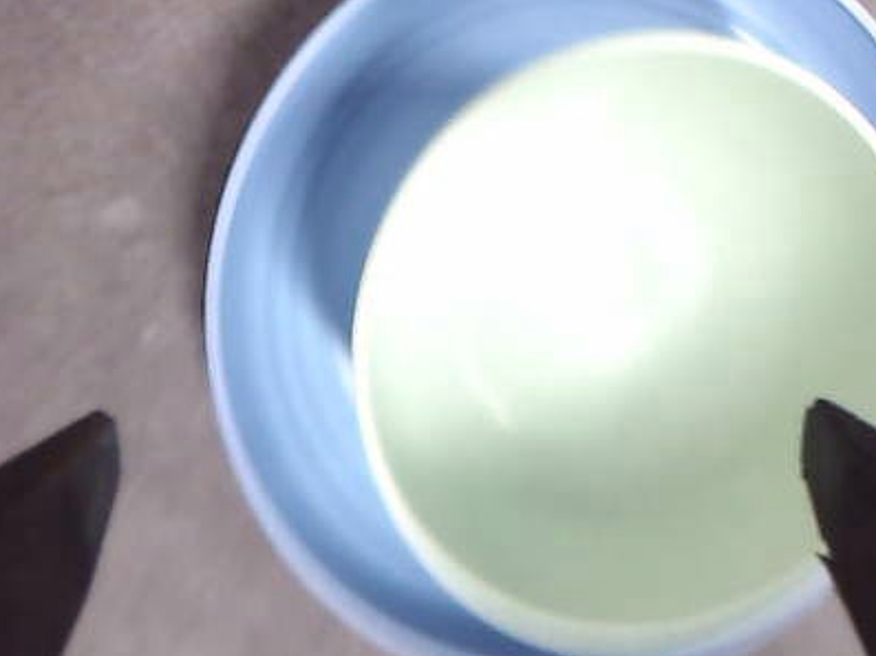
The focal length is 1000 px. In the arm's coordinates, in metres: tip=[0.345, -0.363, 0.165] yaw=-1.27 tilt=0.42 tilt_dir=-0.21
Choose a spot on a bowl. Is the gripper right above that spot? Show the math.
Bowl: pixel (647, 325)
Where the gripper would land: (379, 336)
Gap right in the image ≈ 0.081 m
Gap up in the image ≈ -0.007 m
Image right, in the arm's axes = (cos(yaw), sin(yaw)) = (cos(-1.27), sin(-1.27)) = (0.296, -0.955)
Image up, in the arm's axes = (-sin(yaw), cos(yaw)) = (0.955, 0.296)
Move = gap right * image right + gap up * image up = 0.081 * (0.296, -0.955) + (-0.007) * (0.955, 0.296) = (0.017, -0.079) m
Target = tip + move = (0.345, -0.363) + (0.017, -0.079) = (0.362, -0.442) m
Distance to move = sqrt(0.017^2 + (-0.079)^2) = 0.081 m
Lined up (within 0.02 m)? 0.081 >= 0.02, so no
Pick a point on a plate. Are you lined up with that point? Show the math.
Plate: pixel (294, 303)
Where the gripper would land: (379, 336)
Gap right in the image ≈ -0.016 m
Gap up in the image ≈ 0.003 m
Image right, in the arm's axes = (cos(yaw), sin(yaw)) = (cos(-1.27), sin(-1.27)) = (0.296, -0.955)
Image up, in the arm's axes = (-sin(yaw), cos(yaw)) = (0.955, 0.296)
Move = gap right * image right + gap up * image up = -0.016 * (0.296, -0.955) + 0.003 * (0.955, 0.296) = (-0.002, 0.016) m
Target = tip + move = (0.345, -0.363) + (-0.002, 0.016) = (0.343, -0.347) m
Distance to move = sqrt((-0.002)^2 + 0.016^2) = 0.016 m
Lined up (within 0.02 m)? 0.016 < 0.02, so yes
